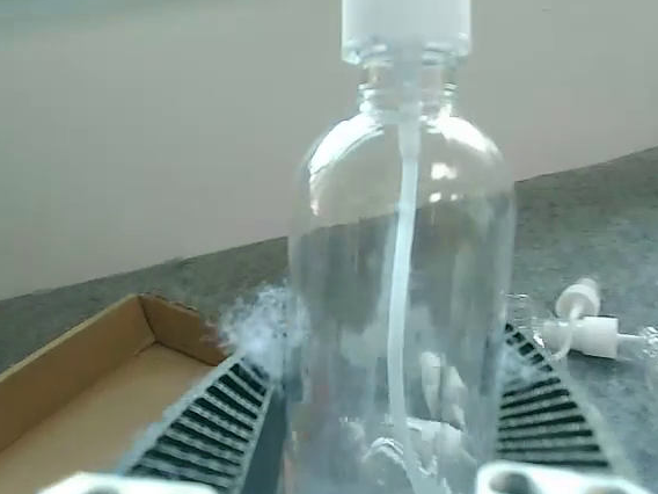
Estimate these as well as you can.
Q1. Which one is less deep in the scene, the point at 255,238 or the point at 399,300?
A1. the point at 399,300

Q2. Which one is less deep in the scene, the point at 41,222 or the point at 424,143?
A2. the point at 424,143

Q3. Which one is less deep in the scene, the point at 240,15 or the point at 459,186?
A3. the point at 459,186

